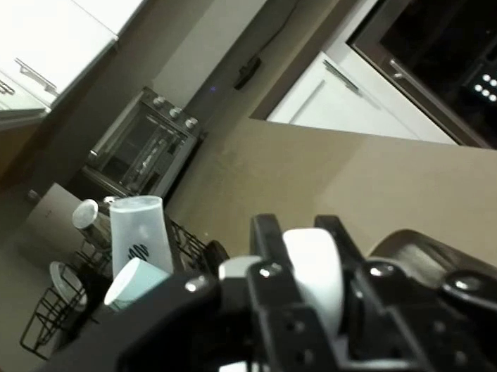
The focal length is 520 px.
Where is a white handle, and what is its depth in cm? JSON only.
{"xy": [316, 269], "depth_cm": 13.6}
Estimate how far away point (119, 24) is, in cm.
155.5
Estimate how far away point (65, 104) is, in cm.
151.4
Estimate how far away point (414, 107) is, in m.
1.454
